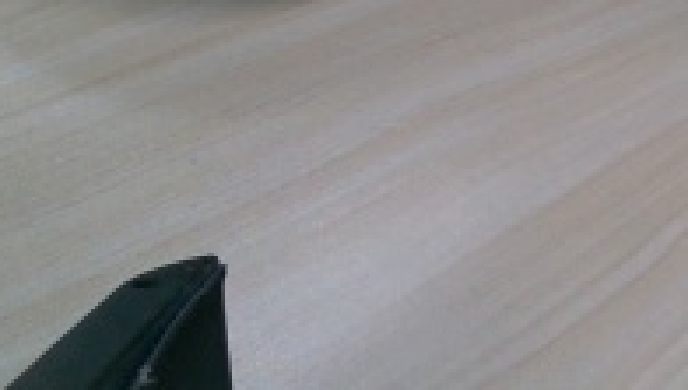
**Question:** What's the range from the camera to point (324, 216)?
A: 31.0 cm
B: 17.6 cm
C: 95.4 cm
D: 54.3 cm
**Answer:** B: 17.6 cm

**Question:** Compare point (78, 342) with point (293, 65): which one is closer to the camera?
A: point (293, 65)
B: point (78, 342)
**Answer:** B: point (78, 342)

**Question:** Next: point (672, 149) or point (258, 363), which is closer to the camera?
A: point (258, 363)
B: point (672, 149)
**Answer:** A: point (258, 363)

**Question:** So how far away from us is point (163, 247) in this picture?
A: 16.6 cm
B: 25.7 cm
C: 39.9 cm
D: 61.7 cm
**Answer:** A: 16.6 cm

**Question:** At what distance from the camera does point (665, 346) appear?
A: 16.9 cm
B: 39.8 cm
C: 61.0 cm
D: 26.0 cm
**Answer:** A: 16.9 cm

